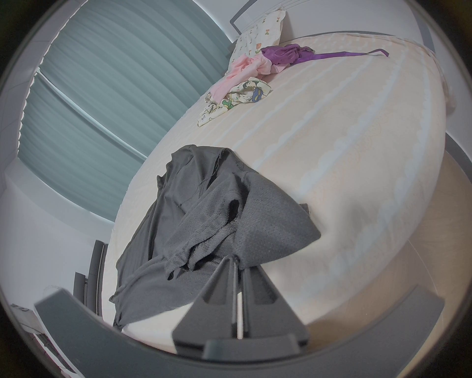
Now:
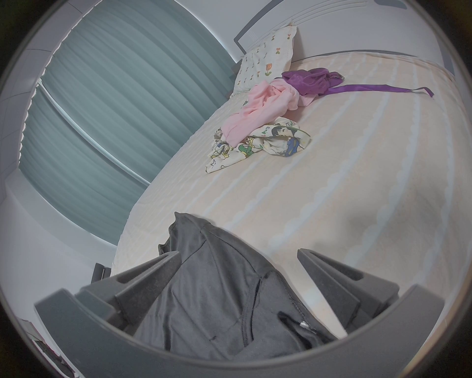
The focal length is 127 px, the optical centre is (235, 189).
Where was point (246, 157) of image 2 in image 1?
[228, 109]
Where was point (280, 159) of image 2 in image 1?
[249, 104]
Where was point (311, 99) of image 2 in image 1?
[283, 67]
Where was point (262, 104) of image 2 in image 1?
[240, 70]
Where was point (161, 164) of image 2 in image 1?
[158, 138]
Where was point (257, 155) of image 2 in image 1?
[236, 106]
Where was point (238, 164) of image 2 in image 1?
[221, 115]
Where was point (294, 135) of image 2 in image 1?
[257, 85]
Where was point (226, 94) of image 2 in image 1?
[221, 72]
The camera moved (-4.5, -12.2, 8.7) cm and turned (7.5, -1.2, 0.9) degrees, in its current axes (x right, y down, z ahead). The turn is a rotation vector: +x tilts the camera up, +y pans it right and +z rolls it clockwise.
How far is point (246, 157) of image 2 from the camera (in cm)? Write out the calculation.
Match in image 1: (228, 109)
Lens distortion: too large to triangulate
Estimated depth: about 30.5 cm
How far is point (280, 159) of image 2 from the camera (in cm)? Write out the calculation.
Match in image 1: (249, 104)
Lens distortion: too large to triangulate
Estimated depth: about 23.0 cm
